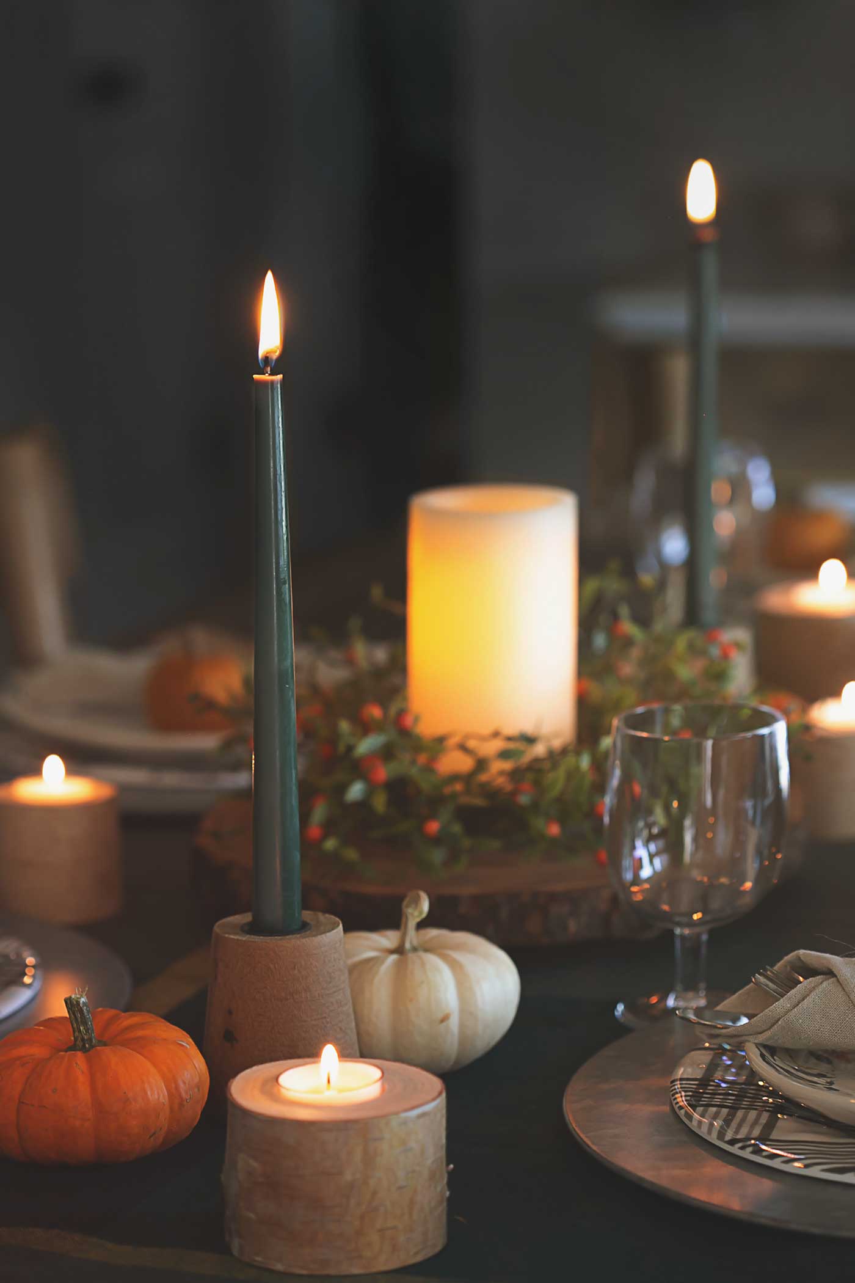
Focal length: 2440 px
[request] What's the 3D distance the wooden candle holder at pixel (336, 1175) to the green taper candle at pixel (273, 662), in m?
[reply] 0.213 m
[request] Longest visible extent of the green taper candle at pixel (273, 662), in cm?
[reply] Around 27.7 cm, longest side.
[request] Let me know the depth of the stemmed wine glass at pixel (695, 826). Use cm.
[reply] It's about 115.8 cm away.
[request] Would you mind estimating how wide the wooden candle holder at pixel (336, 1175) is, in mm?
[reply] About 84 mm.
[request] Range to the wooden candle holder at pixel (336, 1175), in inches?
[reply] That's 37.3 in.
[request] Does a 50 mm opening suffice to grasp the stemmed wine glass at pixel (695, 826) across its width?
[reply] No.
